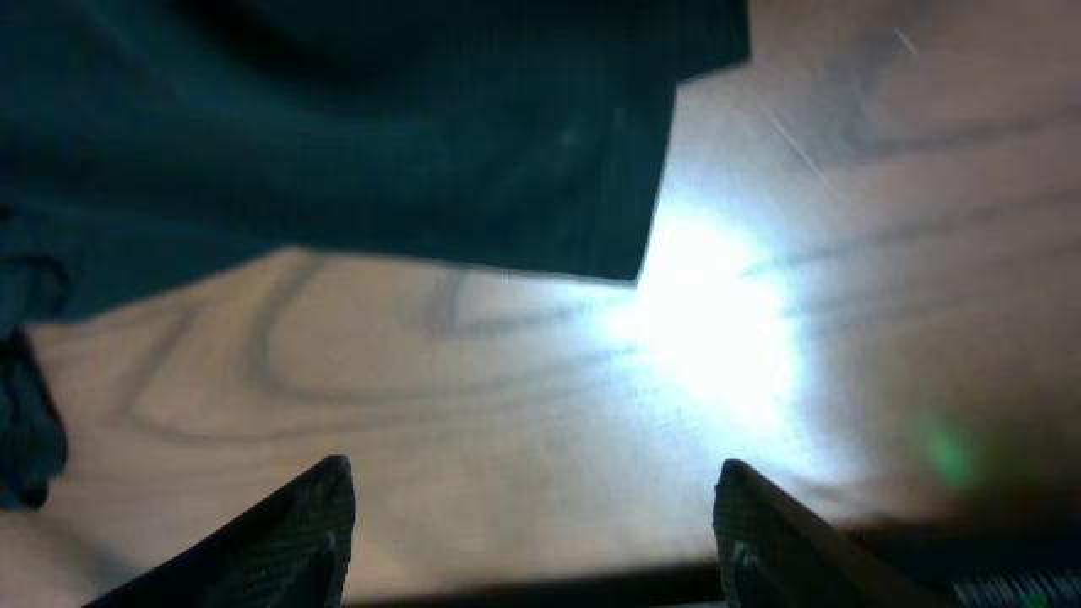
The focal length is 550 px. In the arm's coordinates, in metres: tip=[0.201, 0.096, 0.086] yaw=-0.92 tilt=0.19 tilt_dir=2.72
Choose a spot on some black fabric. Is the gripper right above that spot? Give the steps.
Black fabric: pixel (436, 129)
Going straight down, the gripper lands at: (587, 259)
Error right in the picture ≈ -0.047 m
Error up in the picture ≈ 0.041 m
Picture right, in the arm's axes = (cos(yaw), sin(yaw)) = (cos(-0.92), sin(-0.92)) = (0.606, -0.796)
Picture up, in the arm's axes = (-sin(yaw), cos(yaw)) = (0.796, 0.606)
Move = error right × picture right + error up × picture up = -0.047 × (0.606, -0.796) + 0.041 × (0.796, 0.606) = (0.004, 0.062) m
Goal = tip + move = (0.201, 0.096) + (0.004, 0.062) = (0.205, 0.158) m
Distance to move = √(0.004² + 0.062²) = 0.062 m
Lined up (within 0.02 m)? 0.062 ≥ 0.02, so no
